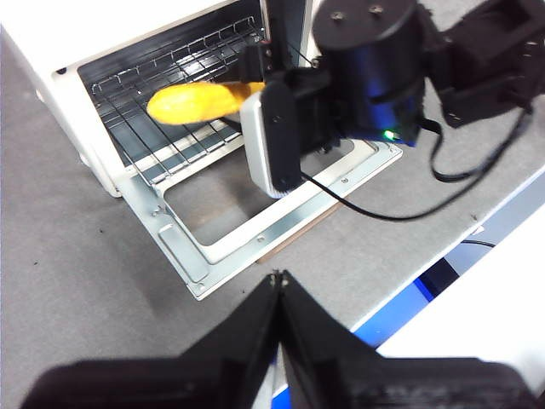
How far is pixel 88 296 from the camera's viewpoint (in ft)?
1.314

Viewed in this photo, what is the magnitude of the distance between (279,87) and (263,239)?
0.620 ft

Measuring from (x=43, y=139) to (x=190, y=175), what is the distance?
0.653 feet

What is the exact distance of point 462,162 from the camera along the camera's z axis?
507mm

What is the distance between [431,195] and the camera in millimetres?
478

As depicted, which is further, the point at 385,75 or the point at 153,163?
the point at 153,163

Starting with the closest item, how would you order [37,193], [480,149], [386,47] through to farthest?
[386,47]
[37,193]
[480,149]

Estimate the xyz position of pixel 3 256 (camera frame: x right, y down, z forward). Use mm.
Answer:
(-297, 56, 418)

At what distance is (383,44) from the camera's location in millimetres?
220

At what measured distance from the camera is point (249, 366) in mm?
75

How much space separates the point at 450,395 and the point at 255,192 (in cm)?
42.7

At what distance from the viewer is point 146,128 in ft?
1.380

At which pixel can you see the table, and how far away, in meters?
(77,247), 0.427 meters

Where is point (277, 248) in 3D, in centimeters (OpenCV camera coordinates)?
(-0.2, 4.8, 42.8)

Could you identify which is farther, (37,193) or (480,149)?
(480,149)

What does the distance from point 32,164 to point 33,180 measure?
0.025 m

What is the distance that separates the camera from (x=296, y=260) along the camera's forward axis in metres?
0.429

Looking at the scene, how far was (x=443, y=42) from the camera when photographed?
0.234 metres
